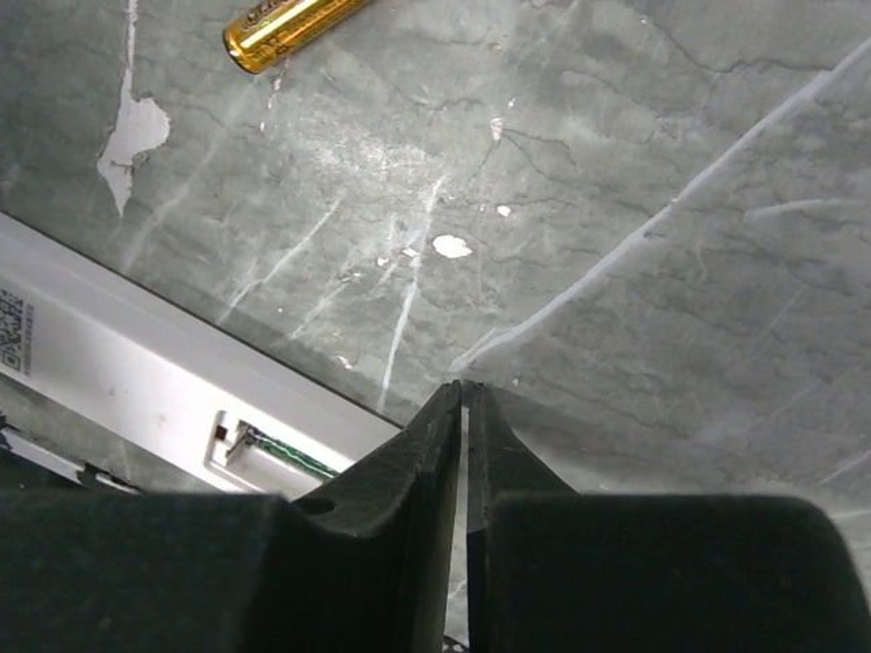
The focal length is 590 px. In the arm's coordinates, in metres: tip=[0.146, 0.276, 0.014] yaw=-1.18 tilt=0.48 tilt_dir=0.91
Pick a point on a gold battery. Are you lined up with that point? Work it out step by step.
Gold battery: at (274, 30)
Spot straight below the gripper: (469, 387)
Offset right in the image: about -0.035 m
Offset up in the image: about 0.084 m
Image right, in the arm's axes = (cos(yaw), sin(yaw)) = (cos(-1.18), sin(-1.18)) = (0.381, -0.925)
Image up, in the arm's axes = (-sin(yaw), cos(yaw)) = (0.925, 0.381)
Move = offset right * image right + offset up * image up = -0.035 * (0.381, -0.925) + 0.084 * (0.925, 0.381) = (0.064, 0.064) m
New position = tip + move = (0.146, 0.276) + (0.064, 0.064) = (0.210, 0.340) m
Distance to move = sqrt(0.064^2 + 0.064^2) = 0.091 m
Lined up (within 0.02 m)? 0.091 >= 0.02, so no
